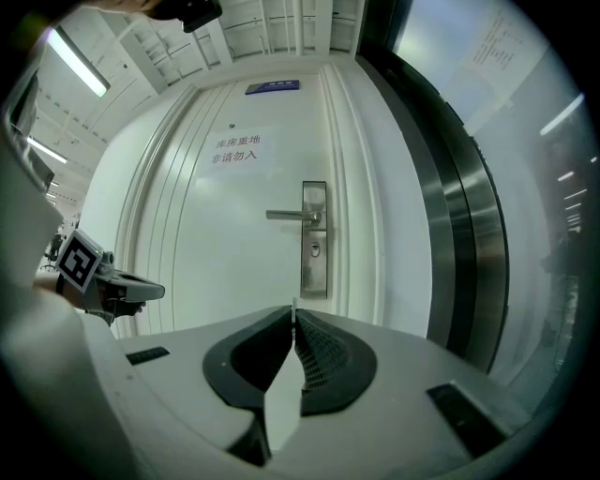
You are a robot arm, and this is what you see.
Operator: Quick sanity check: the spot at 224,238 more than 17 centimetres out from the camera? Answer yes or no.
Robot: yes
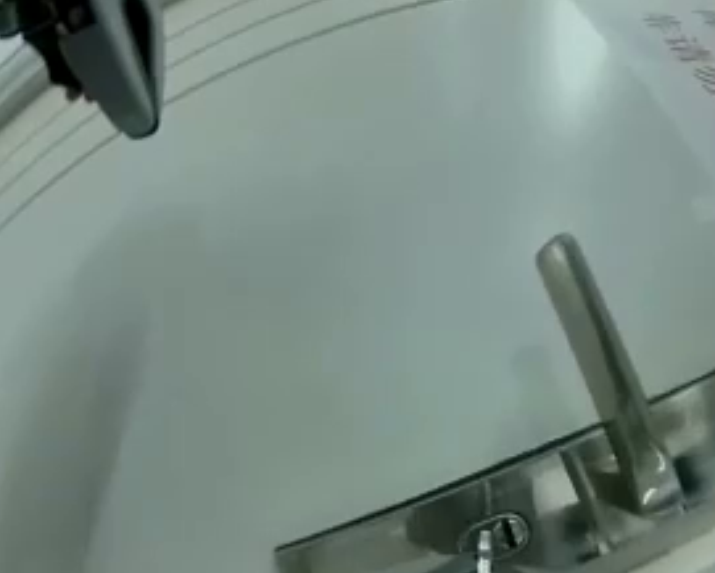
Operator: Quick sanity check: the lever handle at 589,341 more than 26 centimetres out from the camera? Answer yes or no.
Robot: no
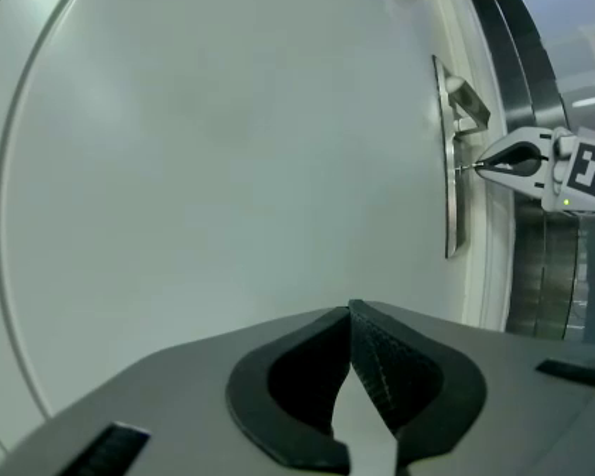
Operator: Quick sanity check: the lock plate at 451,174 more than 10 centimetres out from the camera? Answer yes or no.
Robot: yes
